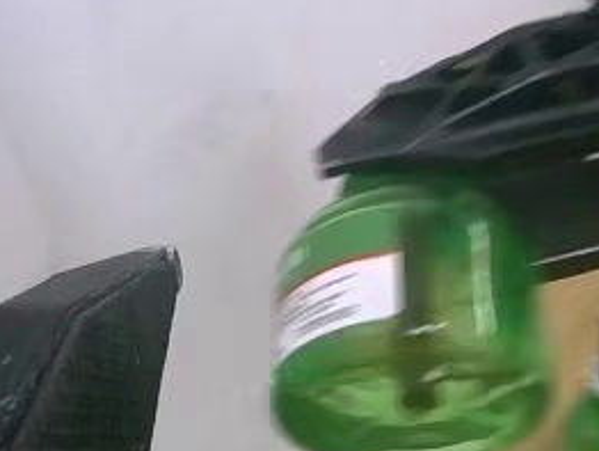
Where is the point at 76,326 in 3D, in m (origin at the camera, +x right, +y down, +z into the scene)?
(-0.018, 0.008, 0.077)

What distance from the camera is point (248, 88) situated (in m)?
0.311

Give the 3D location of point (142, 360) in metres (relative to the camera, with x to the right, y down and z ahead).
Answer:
(-0.015, 0.013, 0.090)

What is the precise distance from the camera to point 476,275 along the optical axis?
127 millimetres

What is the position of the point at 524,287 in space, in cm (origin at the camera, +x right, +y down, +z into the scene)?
(3.3, 0.9, 13.1)

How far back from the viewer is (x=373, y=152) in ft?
0.460

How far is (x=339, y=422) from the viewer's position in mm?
132

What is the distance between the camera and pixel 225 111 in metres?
0.304

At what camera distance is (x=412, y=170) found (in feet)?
0.453

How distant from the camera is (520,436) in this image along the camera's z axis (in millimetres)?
132

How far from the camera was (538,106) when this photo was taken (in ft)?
0.463

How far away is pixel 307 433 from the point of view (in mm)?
136

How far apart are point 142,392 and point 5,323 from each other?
1.6cm
